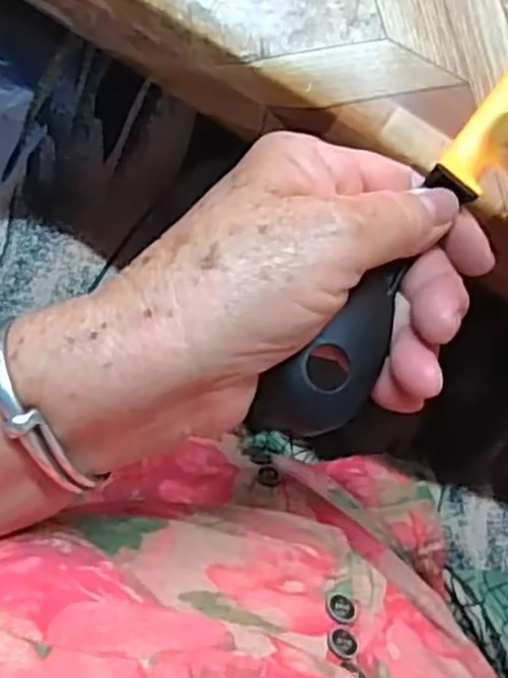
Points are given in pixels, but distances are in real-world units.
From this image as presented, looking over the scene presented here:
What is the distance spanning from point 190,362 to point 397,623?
16.2 cm

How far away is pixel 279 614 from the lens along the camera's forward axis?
27.9 centimetres

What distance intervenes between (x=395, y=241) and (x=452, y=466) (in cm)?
24.8

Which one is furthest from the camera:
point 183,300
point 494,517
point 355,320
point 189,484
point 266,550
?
point 494,517

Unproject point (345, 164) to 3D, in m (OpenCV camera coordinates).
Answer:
(0.029, -0.055, 0.234)

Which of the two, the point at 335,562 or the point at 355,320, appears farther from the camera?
the point at 335,562

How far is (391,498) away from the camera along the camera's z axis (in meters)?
0.424

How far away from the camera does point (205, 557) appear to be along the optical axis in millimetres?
286

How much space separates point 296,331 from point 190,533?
0.381 ft

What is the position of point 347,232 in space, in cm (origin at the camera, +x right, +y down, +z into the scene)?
(2.6, -2.9, 20.5)

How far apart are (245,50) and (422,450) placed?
10.88 inches

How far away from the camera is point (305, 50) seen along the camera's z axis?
248mm

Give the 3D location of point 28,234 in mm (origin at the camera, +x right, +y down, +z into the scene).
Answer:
(-116, -54, 386)

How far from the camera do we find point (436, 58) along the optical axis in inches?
9.93

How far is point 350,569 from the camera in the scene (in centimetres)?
30.5

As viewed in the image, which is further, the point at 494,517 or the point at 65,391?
the point at 494,517

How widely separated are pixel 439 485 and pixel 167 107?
0.828ft

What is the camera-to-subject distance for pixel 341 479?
43.3cm

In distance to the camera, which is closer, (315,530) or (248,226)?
(248,226)

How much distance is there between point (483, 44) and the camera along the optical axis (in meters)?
0.254

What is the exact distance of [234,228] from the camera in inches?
8.06

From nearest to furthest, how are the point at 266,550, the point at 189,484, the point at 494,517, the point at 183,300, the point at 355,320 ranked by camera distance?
1. the point at 183,300
2. the point at 355,320
3. the point at 266,550
4. the point at 189,484
5. the point at 494,517

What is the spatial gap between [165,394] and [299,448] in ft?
0.882
